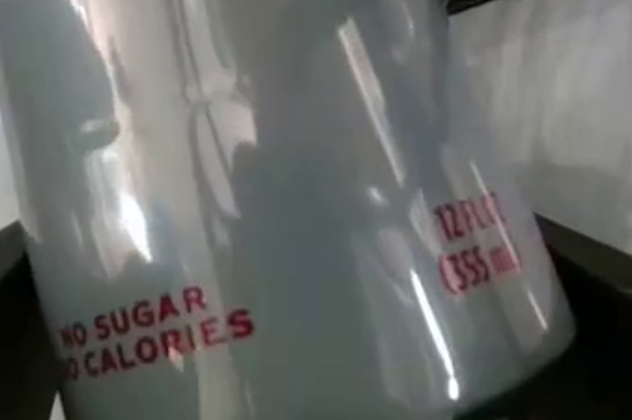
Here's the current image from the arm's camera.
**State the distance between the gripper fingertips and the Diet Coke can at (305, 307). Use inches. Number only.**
2.0

